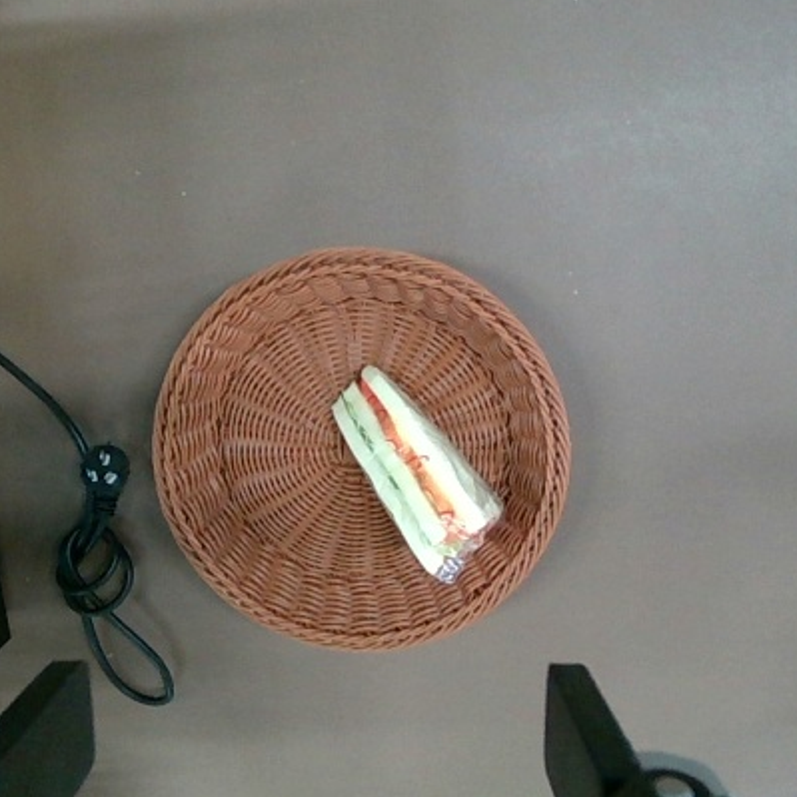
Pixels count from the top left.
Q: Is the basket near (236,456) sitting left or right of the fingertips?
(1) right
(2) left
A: (2) left
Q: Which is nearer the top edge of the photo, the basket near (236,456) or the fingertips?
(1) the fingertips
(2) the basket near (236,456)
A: (2) the basket near (236,456)
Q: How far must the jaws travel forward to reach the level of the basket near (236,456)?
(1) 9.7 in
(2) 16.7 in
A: (2) 16.7 in
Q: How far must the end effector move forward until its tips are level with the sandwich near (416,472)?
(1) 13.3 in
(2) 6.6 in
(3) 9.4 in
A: (1) 13.3 in
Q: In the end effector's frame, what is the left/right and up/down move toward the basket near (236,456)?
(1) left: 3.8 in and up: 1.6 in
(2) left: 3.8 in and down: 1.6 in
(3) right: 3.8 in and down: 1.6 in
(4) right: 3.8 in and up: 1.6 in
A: (2) left: 3.8 in and down: 1.6 in
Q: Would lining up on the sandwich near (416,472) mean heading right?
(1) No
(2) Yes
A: (2) Yes
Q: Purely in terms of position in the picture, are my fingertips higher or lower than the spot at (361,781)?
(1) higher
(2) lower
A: (1) higher
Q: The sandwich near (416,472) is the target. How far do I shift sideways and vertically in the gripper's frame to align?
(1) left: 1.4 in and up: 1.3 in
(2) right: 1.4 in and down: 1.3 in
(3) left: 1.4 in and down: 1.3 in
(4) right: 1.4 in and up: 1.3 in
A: (2) right: 1.4 in and down: 1.3 in
